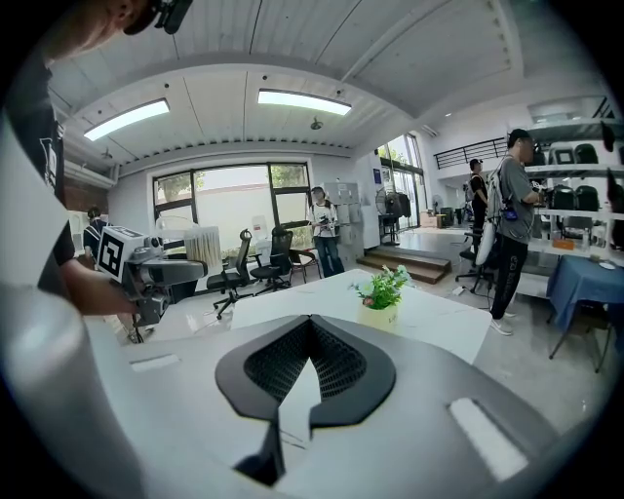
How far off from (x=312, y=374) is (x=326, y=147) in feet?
12.997

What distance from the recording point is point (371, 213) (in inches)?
130.75

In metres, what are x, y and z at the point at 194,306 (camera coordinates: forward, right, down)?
(1.965, -1.987, 1.056)

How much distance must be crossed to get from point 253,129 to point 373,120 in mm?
2283

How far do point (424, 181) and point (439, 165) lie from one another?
4.114 feet

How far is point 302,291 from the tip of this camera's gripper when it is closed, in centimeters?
59.8

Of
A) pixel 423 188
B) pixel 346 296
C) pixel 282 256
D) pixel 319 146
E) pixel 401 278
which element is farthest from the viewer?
pixel 423 188

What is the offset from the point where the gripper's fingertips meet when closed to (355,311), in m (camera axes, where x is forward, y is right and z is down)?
(0.369, 0.155, 0.183)

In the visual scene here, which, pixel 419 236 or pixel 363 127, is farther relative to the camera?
pixel 419 236

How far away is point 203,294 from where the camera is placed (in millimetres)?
2399

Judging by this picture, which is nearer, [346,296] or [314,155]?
[346,296]

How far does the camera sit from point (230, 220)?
2.865 m

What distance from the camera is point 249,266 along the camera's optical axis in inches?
108.01

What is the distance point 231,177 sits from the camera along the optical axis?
278.9cm

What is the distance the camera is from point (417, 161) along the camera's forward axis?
17.066 feet

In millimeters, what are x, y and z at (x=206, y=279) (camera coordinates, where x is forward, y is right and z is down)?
(2436, -2060, 686)

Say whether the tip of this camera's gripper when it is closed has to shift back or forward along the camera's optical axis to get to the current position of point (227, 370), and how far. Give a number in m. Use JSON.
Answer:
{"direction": "back", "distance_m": 0.055}

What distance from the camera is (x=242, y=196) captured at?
292.6 centimetres

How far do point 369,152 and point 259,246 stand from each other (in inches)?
128.84

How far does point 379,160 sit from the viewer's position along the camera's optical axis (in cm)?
401.7

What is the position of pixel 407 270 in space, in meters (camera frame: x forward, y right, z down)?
(2.194, 1.570, 0.447)

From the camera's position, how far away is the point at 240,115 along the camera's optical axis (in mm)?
1706

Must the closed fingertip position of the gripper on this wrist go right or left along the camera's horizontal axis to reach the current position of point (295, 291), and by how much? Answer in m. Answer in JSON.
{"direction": "left", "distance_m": 0.075}

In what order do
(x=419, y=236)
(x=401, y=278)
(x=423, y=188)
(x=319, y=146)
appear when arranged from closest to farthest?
(x=401, y=278)
(x=319, y=146)
(x=419, y=236)
(x=423, y=188)

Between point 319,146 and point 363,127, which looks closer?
point 363,127

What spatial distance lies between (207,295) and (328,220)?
2.606 metres

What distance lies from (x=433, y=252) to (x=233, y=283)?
3.431 meters
